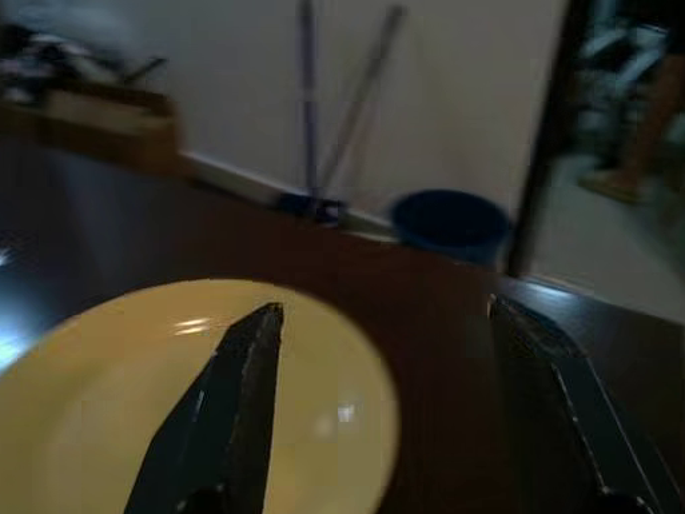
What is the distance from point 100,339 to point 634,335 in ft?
1.10

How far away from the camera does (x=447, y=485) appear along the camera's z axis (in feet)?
0.86

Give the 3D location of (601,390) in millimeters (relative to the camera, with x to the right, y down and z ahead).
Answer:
(37, 19, 78)

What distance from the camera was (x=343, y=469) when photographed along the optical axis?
25.4 cm

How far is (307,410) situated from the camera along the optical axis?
0.941 ft

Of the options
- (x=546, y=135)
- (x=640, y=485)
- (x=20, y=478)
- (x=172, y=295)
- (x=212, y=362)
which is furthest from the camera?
(x=546, y=135)

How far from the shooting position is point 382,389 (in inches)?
11.33

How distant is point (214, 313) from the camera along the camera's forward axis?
1.128 feet

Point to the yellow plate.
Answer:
(152, 426)

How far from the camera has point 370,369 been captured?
299 millimetres

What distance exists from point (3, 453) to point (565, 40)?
114.3 cm

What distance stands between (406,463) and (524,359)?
20.2cm

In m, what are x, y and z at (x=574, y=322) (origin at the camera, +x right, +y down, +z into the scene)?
(0.153, 0.043, 0.359)

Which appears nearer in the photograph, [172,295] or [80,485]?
[80,485]

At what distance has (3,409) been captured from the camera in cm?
28.0

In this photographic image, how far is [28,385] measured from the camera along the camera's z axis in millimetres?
294

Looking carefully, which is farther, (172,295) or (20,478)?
(172,295)
